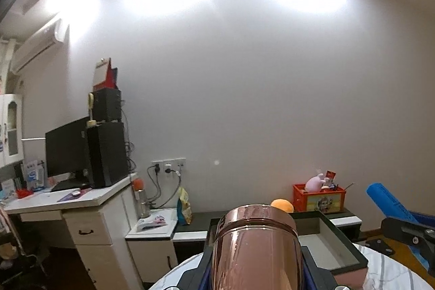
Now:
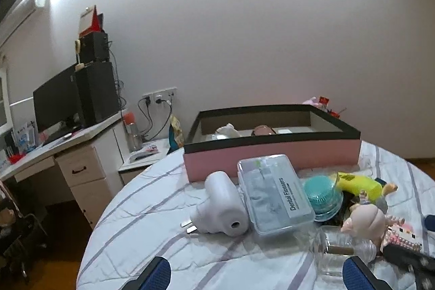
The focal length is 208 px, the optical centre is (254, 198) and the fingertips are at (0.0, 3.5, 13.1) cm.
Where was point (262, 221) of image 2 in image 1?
out of view
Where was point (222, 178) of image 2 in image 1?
out of view
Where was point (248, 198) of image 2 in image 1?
out of view
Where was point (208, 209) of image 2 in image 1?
out of view
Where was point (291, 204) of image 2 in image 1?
out of view
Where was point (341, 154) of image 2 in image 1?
[348, 282]
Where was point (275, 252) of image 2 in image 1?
out of view
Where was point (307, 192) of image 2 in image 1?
out of view
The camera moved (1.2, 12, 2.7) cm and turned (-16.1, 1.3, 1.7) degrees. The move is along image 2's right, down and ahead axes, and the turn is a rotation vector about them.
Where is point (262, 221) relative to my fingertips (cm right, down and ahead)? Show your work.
In image 1: out of view, so can't triangulate
Depth by eye ~ 18.3 cm
Right of the camera = (x - centre x) * depth / focal length = (262 - 254) * 18.3 / 208 = 0.7 cm
Down from the camera = (y - centre y) * depth / focal length = (221 - 198) * 18.3 / 208 = 2.0 cm
From the fingertips = (right, down, depth) - fingertips = (0.7, 2.0, 18.3) - (0.0, 3.5, 13.1) = (0.7, -1.5, 5.2) cm
Between the fingers? no
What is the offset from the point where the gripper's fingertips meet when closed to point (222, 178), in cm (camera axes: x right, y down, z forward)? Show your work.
In image 1: out of view, so can't triangulate
Depth by eye ~ 20.7 cm
Right of the camera = (x - centre x) * depth / focal length = (222 - 254) * 20.7 / 208 = -3.2 cm
Down from the camera = (y - centre y) * depth / focal length = (178 - 198) * 20.7 / 208 = -2.0 cm
From the fingertips = (right, down, depth) - fingertips = (-3.2, -2.0, 20.7) - (0.0, 3.5, 13.1) = (-3.2, -5.5, 7.6) cm
Between the fingers? no
